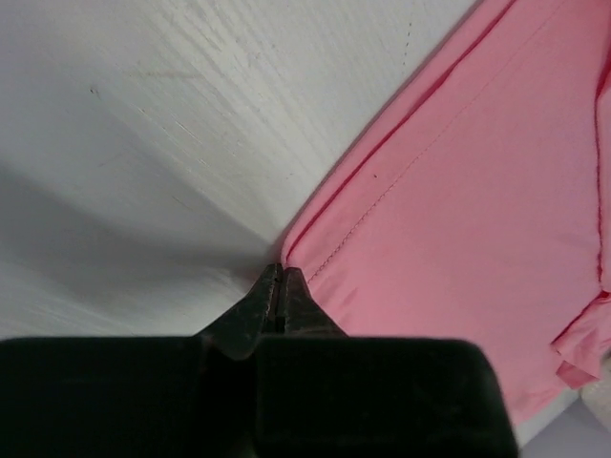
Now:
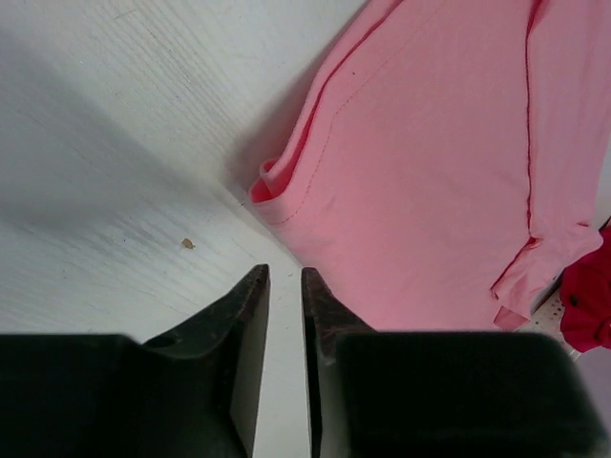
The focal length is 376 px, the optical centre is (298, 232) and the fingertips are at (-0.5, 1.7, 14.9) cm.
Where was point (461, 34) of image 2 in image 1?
[508, 112]
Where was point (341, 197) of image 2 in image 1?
[364, 288]
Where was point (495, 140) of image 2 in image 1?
[555, 206]
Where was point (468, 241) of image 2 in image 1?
[521, 305]
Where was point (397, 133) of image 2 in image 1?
[431, 219]
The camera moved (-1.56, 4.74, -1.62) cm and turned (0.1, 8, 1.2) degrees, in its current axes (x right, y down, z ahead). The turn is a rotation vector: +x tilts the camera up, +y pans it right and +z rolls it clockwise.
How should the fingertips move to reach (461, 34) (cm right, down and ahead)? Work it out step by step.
Same point in image 1: (508, 112)
Lens distortion: small
Corrected for the turn = (508, 112) rotated by (-0.1, -8, -1.2) degrees = (441, 117)
Parallax in y = 117 - 34 = 83 px
Pixels from centre = 117 - 232 = -115 px
Depth = (focal length * move down - pixels from centre * move ahead) / parallax = (376 * 4.74 - (-115) * (-1.62)) / 83 = (1782.24 - 186.3) / 83 = 1595.94 / 83 = 19.2 cm
Right of the camera ~ 8.4 cm
Down from the camera ~ -10.3 cm
From the fingertips = (right, down, depth) - fingertips = (8.4, -10.3, 19.2) - (-0.5, 1.7, 14.9) = (8.9, -12.0, 4.3) cm
Is that point where the fingertips would close? no
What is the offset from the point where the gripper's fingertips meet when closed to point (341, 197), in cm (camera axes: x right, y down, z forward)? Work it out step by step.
Same point in image 1: (364, 288)
Lens distortion: small
Corrected for the turn = (364, 288) rotated by (-0.1, -8, -1.2) degrees = (312, 287)
Parallax in y = 287 - 197 = 90 px
Pixels from centre = 287 - 232 = 55 px
Depth = (focal length * move down - pixels from centre * move ahead) / parallax = (376 * 4.74 - 55 * (-1.62)) / 90 = (1782.24 - (-89.1)) / 90 = 1871.34 / 90 = 20.8 cm
Right of the camera = (x - centre x) * depth / focal length = (341 - 298) * 20.8 / 376 = 2.4 cm
Down from the camera = (y - centre y) * depth / focal length = (197 - 232) * 20.8 / 376 = -1.9 cm
From the fingertips = (right, down, depth) - fingertips = (2.4, -1.9, 20.8) - (-0.5, 1.7, 14.9) = (2.9, -3.6, 5.9) cm
Is that point where the fingertips would close? no
